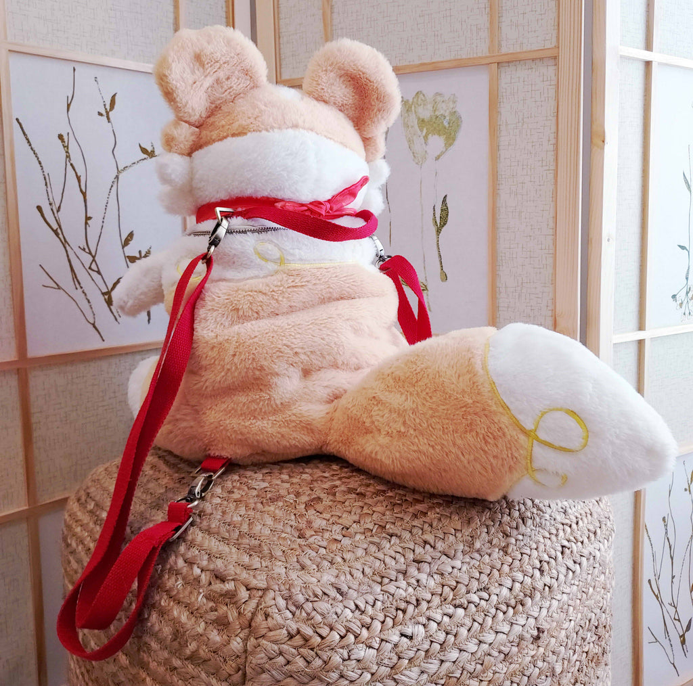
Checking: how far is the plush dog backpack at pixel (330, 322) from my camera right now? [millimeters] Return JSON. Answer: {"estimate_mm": 857}
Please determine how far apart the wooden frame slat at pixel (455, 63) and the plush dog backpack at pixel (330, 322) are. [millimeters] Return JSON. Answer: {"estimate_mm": 452}
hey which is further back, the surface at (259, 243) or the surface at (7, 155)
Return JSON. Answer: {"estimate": "surface at (7, 155)"}
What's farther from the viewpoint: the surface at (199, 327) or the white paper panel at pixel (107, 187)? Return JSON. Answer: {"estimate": "white paper panel at pixel (107, 187)"}
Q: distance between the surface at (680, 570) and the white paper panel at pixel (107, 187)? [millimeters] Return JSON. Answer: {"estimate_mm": 890}
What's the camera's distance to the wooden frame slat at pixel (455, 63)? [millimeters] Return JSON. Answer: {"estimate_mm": 1164}
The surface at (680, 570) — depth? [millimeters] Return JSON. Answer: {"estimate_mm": 1357}
